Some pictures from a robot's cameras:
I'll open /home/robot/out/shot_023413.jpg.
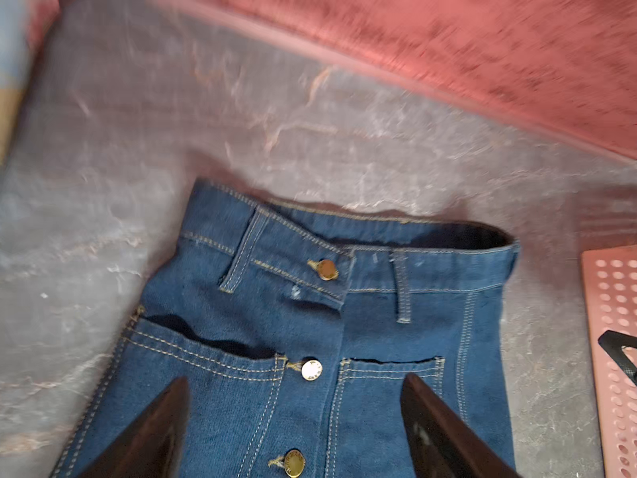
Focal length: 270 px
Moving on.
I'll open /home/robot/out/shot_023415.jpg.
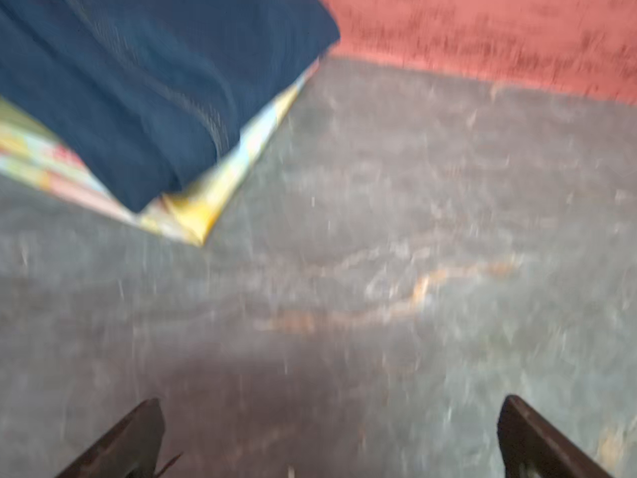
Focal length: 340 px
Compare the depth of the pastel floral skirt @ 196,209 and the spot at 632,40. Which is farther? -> The spot at 632,40
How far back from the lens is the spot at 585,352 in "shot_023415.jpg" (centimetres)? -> 19.5 cm
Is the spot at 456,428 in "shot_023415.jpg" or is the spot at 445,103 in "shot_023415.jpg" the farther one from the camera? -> The spot at 445,103 in "shot_023415.jpg"
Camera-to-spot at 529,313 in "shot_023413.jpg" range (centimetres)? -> 37.7 cm
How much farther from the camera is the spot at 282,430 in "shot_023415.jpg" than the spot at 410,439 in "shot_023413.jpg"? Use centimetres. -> 6.5 cm
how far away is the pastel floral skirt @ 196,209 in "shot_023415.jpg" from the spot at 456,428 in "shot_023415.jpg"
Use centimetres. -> 17.6 cm
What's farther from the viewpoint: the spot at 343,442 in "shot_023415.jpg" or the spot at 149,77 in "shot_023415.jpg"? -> The spot at 149,77 in "shot_023415.jpg"
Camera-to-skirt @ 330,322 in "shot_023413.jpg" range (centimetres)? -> 23.2 cm
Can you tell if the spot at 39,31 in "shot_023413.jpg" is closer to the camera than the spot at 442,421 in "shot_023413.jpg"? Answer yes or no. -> No
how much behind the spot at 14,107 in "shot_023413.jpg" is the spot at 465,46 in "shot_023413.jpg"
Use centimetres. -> 14.2 cm
